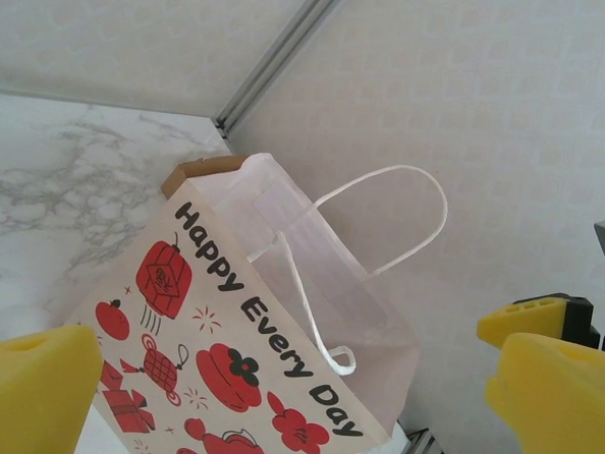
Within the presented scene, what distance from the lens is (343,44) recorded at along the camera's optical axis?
0.71 m

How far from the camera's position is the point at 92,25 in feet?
1.72

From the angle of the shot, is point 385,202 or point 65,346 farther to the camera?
point 385,202

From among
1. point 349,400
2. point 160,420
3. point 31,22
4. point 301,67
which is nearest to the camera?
point 349,400

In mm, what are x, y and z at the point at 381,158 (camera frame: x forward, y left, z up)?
(697, -137, 120)

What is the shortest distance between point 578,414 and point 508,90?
609 millimetres

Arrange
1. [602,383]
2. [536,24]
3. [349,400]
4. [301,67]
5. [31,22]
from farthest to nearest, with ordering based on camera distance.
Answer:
[301,67], [536,24], [31,22], [349,400], [602,383]

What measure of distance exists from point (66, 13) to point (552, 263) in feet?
2.41

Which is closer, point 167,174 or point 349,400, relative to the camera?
point 349,400

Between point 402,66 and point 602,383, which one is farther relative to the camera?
point 402,66

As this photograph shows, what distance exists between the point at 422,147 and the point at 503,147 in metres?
0.12

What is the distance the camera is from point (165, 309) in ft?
0.95

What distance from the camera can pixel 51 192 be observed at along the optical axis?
479 mm

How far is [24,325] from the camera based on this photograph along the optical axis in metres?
0.38

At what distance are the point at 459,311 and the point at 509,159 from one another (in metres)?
0.25

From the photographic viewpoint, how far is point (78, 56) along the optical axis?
554 millimetres

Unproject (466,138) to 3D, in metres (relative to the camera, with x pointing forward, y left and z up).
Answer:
(0.616, -0.253, 0.136)

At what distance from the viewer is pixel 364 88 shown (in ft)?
2.29

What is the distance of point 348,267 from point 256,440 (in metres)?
0.15

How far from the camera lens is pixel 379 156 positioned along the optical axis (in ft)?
2.29

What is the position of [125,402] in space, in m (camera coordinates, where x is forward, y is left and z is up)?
(0.351, 0.158, -0.157)

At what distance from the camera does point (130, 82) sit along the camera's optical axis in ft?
2.13

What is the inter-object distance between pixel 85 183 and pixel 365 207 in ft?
1.48
